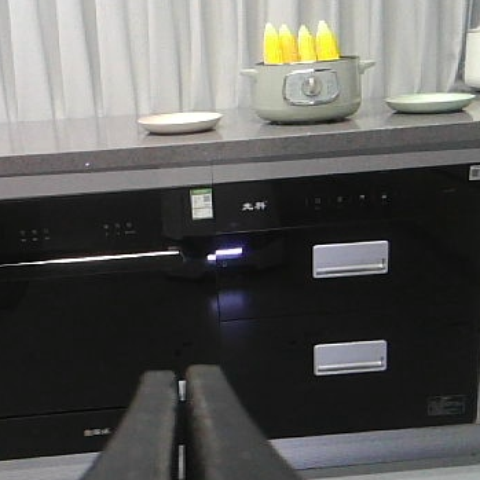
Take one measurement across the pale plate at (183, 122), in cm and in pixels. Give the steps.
Physical span ≈ 17.9 cm
Endpoints: (141, 125), (220, 120)
Span in pixels = √((220 − 141)² + (125 − 120)²) = 79 px
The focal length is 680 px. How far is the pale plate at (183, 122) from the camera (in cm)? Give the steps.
Depth = focal length × physical span / span in pixels = 680 × 17.9 / 79 = 154.1 cm
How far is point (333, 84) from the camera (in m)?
1.469
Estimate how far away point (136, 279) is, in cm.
146.6
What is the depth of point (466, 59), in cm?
191.3
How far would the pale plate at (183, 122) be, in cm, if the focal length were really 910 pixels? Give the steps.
Depth = focal length × physical span / span in pixels = 910 × 17.9 / 79 = 206.2 cm
